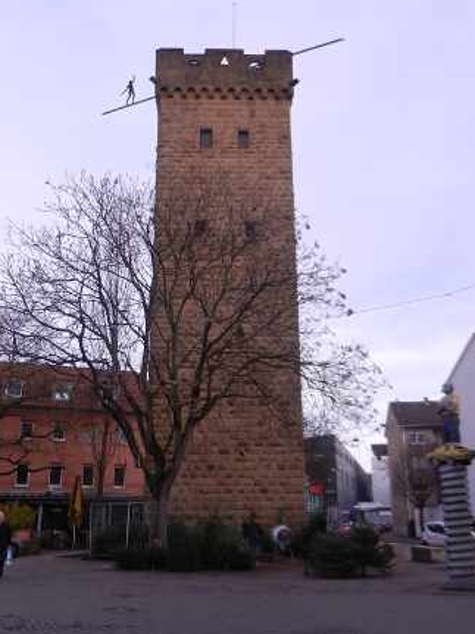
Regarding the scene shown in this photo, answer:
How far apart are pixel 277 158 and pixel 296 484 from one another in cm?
1274

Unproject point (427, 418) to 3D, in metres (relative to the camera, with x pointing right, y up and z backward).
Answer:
(17.72, -9.48, -68.74)

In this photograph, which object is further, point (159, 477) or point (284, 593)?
point (159, 477)

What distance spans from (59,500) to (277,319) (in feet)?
98.9

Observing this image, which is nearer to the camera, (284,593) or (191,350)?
(284,593)

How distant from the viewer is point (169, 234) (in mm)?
20945

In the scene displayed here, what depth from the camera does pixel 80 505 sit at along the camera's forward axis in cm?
2697

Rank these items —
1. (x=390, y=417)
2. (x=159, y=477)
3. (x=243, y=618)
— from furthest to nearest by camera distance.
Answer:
1. (x=390, y=417)
2. (x=159, y=477)
3. (x=243, y=618)

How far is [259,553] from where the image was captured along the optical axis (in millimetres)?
22293

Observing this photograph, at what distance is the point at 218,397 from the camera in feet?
67.7

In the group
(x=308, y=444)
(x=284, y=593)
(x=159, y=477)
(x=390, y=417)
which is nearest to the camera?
(x=284, y=593)

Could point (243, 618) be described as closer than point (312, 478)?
Yes

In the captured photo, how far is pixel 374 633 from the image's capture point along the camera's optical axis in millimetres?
8797

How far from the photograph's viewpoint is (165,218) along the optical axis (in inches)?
852

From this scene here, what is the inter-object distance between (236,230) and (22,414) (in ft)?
92.6

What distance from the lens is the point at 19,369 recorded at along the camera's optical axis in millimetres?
22549

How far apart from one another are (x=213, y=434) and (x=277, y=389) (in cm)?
383

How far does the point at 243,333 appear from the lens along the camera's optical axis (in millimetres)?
22043

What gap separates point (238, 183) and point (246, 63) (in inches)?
228

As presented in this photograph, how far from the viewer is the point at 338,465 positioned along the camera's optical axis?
261ft

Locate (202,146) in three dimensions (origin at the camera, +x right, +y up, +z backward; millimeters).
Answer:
(-1416, 6828, -29612)

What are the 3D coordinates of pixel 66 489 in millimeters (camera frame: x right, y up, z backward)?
(-11106, -11195, -47678)

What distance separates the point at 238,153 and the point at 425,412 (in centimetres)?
4684
